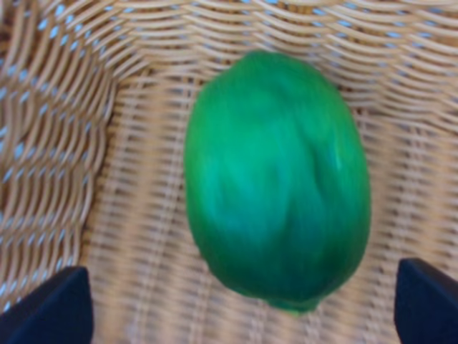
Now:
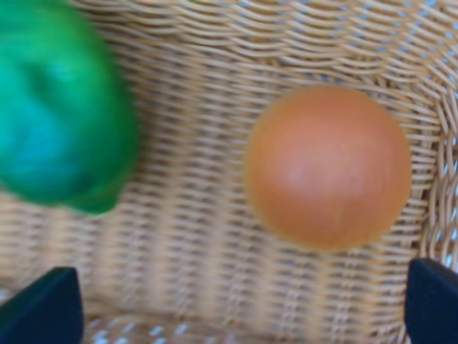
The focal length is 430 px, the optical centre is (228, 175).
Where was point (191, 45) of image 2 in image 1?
[388, 118]
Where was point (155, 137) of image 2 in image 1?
hidden
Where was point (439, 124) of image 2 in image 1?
out of view
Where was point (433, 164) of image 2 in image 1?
out of view
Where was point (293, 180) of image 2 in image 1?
out of view
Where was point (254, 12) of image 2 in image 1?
out of view
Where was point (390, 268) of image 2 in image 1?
out of view
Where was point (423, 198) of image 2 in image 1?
out of view
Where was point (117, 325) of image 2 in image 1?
out of view
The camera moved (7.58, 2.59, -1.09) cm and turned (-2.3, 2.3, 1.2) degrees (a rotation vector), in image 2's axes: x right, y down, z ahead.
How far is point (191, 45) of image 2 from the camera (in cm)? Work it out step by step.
Same point in image 1: (388, 118)
Lens distortion: small
With the camera's turn undone = (388, 118) rotated by (2.3, -2.3, -1.2) degrees = (368, 98)
Parallax in x = 368 − 191 = 177 px
Pixels from centre = 368 − 228 = 140 px
Depth = (focal length × move right − pixels from centre × move ahead) ÷ parallax = (430 × 7.58 − 140 × (-1.09)) ÷ 177 = (3259.4 − (-152.6)) ÷ 177 = 3412 ÷ 177 = 19.3 cm
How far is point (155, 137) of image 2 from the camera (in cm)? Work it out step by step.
Same point in image 1: hidden, so can't triangulate
Estimated depth ≈ 20.0 cm
